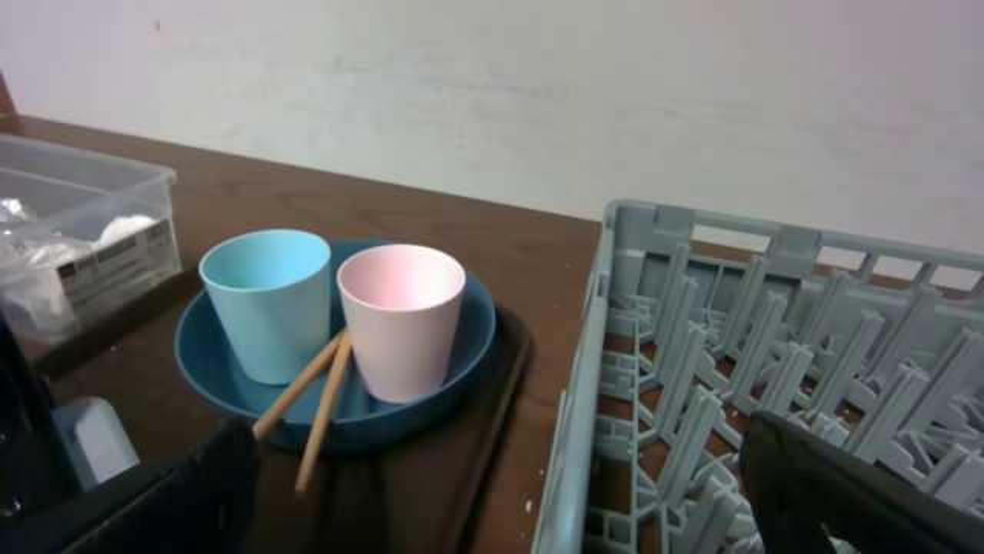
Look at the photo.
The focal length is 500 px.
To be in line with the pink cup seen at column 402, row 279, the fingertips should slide 5.7 centimeters to the left.
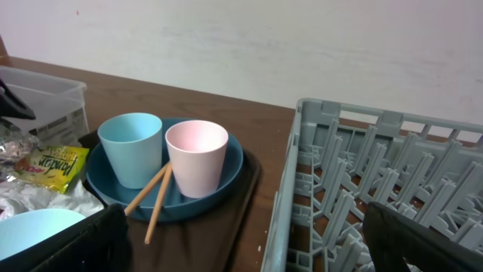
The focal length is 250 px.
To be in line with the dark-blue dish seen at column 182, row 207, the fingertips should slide 6.3 centimeters to the left.
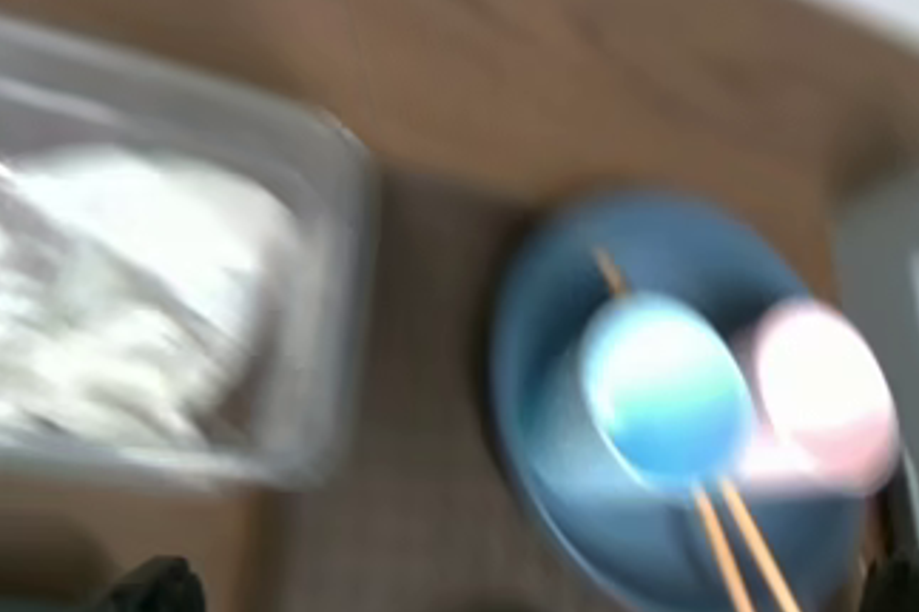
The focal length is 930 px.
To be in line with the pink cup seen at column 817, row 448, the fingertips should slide 12.5 centimeters to the right.
